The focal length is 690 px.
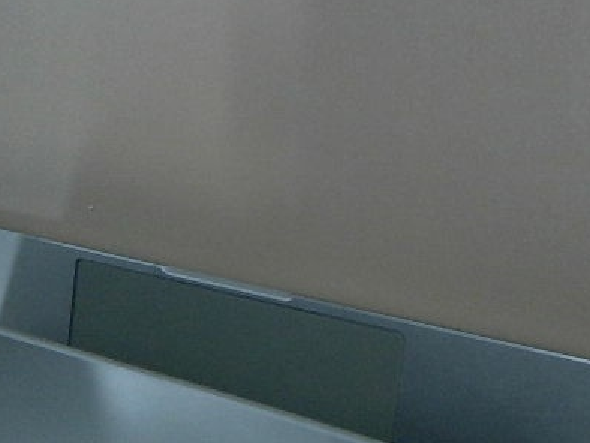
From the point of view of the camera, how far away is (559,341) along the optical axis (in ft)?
0.69

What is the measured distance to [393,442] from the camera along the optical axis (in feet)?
0.75

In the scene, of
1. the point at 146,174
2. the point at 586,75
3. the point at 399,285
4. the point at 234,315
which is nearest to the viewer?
the point at 586,75

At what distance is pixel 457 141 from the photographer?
0.724ft

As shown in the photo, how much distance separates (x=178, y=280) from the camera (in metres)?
0.26

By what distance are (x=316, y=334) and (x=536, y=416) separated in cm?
7.5

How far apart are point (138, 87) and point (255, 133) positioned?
5.6cm

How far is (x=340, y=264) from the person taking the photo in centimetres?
24.2

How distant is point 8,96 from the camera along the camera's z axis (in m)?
0.31

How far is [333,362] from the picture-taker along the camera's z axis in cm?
23.7

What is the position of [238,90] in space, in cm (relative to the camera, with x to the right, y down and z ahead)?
(-2.1, -4.8, 25.5)

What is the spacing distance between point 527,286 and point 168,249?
13.6cm

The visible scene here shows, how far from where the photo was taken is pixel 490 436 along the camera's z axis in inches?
8.48

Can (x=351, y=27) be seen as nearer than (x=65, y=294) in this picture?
Yes

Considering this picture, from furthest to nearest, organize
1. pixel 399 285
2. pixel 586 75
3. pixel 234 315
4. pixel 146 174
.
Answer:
pixel 146 174
pixel 234 315
pixel 399 285
pixel 586 75

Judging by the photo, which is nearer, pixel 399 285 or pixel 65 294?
pixel 399 285

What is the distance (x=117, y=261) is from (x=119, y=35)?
0.294 ft

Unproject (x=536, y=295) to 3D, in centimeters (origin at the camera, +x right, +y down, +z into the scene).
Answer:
(7.5, 2.3, 21.3)

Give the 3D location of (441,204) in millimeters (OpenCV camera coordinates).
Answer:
(48, -6, 224)

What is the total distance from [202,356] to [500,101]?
0.14 metres

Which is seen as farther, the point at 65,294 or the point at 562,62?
the point at 65,294

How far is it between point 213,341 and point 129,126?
91 millimetres

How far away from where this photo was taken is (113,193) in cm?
28.4
